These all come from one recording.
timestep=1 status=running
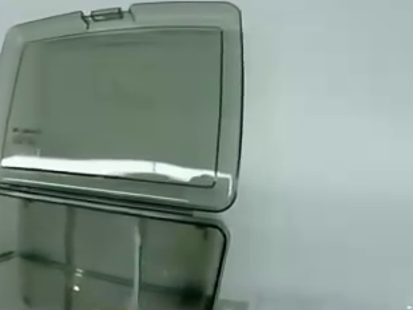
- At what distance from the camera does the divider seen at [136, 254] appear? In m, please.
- 0.17 metres
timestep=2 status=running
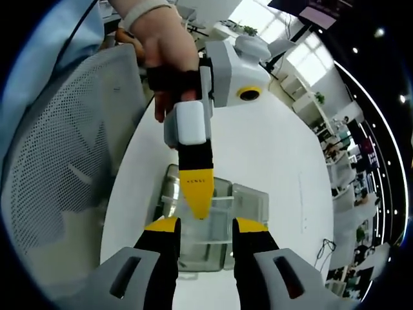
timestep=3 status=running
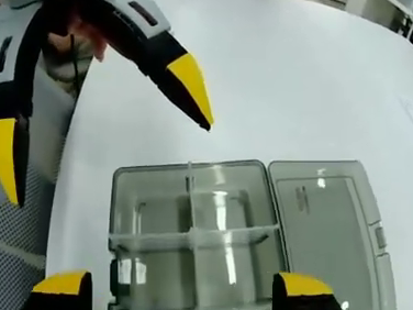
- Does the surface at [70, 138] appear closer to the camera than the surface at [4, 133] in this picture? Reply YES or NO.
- NO
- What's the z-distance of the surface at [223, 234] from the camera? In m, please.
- 0.14 metres
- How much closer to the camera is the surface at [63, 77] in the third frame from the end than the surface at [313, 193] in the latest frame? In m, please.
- 0.03 metres
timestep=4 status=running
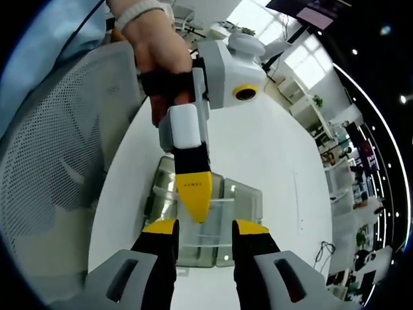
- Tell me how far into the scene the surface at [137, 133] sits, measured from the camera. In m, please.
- 0.25 metres
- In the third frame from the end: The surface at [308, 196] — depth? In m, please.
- 0.45 metres
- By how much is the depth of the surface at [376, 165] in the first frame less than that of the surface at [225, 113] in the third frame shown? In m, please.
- 0.10 metres
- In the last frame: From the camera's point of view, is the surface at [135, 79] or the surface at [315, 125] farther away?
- The surface at [315, 125]
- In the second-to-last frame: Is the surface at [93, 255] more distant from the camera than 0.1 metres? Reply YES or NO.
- YES
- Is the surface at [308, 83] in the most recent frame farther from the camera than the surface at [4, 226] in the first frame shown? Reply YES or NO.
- YES
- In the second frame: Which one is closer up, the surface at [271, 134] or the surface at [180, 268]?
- The surface at [180, 268]
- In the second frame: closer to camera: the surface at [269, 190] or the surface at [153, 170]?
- The surface at [153, 170]
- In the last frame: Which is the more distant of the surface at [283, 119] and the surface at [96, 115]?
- The surface at [283, 119]
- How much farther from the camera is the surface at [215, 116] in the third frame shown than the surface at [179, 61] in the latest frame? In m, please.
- 0.16 metres
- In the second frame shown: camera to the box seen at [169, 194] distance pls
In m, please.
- 0.18 metres
